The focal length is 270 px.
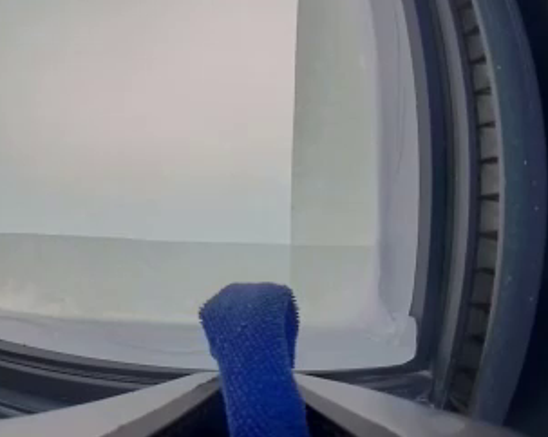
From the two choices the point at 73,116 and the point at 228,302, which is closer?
the point at 228,302

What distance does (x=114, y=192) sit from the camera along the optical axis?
0.503 feet

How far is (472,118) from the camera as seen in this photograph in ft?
0.33

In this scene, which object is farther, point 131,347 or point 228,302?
point 131,347

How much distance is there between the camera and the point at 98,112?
15.1 cm

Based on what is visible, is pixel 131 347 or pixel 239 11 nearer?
pixel 131 347

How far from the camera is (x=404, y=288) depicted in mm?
136

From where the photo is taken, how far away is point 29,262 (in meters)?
0.15

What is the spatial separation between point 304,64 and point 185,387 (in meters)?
0.18

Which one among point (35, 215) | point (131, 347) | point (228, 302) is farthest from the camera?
point (35, 215)

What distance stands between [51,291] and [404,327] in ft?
0.73

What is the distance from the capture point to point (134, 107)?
0.15 meters

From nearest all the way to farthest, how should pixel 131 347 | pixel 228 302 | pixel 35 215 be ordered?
1. pixel 228 302
2. pixel 131 347
3. pixel 35 215

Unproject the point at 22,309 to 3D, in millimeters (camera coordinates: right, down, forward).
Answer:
(-184, 64, 146)

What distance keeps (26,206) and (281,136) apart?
179mm

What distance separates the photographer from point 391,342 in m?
0.13

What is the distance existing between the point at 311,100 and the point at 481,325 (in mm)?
144

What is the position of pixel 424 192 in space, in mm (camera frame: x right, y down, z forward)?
(73, -14, 126)

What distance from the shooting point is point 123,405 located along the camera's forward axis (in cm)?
6.4

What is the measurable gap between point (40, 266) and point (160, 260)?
0.09 meters

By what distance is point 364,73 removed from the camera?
6.13 inches

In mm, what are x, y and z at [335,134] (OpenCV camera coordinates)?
(36, -50, 158)

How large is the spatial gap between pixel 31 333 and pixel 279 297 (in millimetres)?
163
